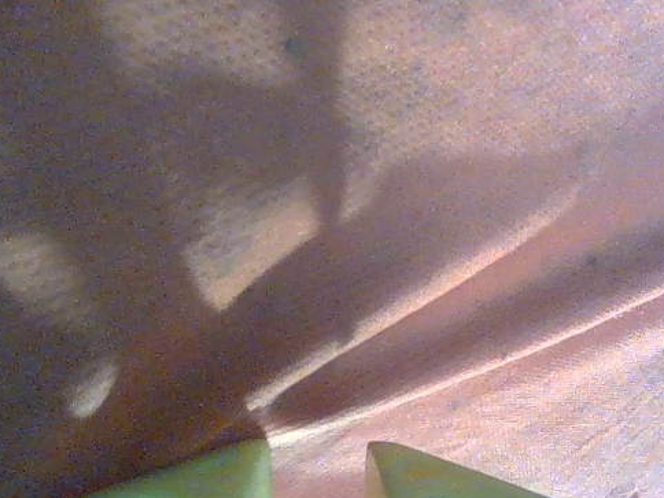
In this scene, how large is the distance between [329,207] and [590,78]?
58 millimetres

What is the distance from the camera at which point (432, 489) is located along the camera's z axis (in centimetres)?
7.1

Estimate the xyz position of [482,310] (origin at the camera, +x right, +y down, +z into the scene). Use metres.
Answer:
(0.031, 0.013, 0.112)

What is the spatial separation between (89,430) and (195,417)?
15mm

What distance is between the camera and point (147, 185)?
2.43 inches

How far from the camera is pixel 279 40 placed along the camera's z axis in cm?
6.4

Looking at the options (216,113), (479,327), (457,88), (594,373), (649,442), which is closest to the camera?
(216,113)

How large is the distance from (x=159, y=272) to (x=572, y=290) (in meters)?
0.102

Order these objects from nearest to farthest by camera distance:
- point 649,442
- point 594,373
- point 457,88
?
point 457,88
point 594,373
point 649,442

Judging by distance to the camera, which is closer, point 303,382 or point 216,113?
point 216,113

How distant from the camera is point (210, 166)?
65 millimetres

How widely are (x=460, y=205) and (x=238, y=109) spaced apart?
46 millimetres

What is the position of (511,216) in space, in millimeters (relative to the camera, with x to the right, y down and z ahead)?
(34, -6, 104)

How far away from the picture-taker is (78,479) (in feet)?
0.236

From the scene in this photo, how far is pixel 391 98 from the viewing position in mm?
77

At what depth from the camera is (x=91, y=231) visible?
0.198 ft

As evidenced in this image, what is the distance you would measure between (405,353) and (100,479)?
0.057 m

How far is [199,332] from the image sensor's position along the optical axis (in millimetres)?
74

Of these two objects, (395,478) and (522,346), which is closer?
(395,478)

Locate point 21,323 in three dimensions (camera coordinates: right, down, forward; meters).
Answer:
(-0.036, 0.009, 0.060)

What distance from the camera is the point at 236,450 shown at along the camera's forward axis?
0.267 ft

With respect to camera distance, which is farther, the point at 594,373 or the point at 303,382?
the point at 594,373
